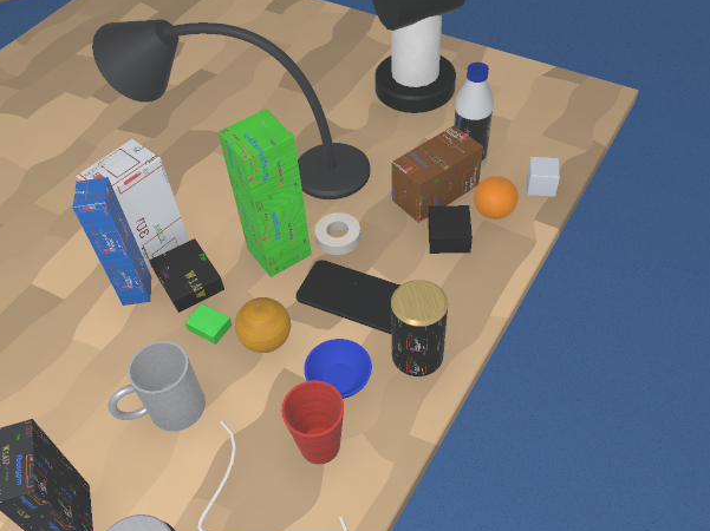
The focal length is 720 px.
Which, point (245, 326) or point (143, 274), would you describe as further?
point (143, 274)

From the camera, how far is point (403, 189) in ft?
3.481

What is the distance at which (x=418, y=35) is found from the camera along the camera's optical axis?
3.769 ft

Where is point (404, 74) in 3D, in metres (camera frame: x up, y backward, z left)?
(0.319, -1.212, -0.082)

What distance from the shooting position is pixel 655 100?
2.668m

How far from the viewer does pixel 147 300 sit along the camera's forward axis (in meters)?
1.005

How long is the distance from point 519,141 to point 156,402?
2.319ft

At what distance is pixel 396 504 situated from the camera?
0.812m

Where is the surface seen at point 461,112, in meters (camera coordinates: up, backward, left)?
(0.224, -1.064, -0.155)

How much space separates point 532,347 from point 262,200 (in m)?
1.313

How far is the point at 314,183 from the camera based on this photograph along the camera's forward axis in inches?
43.93

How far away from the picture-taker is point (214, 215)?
3.637ft

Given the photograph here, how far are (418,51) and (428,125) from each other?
0.121 metres

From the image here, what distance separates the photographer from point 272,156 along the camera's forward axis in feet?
2.868

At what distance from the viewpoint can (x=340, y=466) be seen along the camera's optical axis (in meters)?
0.843

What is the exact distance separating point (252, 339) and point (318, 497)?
21.0cm

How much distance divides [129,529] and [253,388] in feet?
0.884

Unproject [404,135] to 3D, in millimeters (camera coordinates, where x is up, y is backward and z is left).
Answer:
(216, -1203, -82)

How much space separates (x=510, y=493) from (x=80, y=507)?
123.5cm
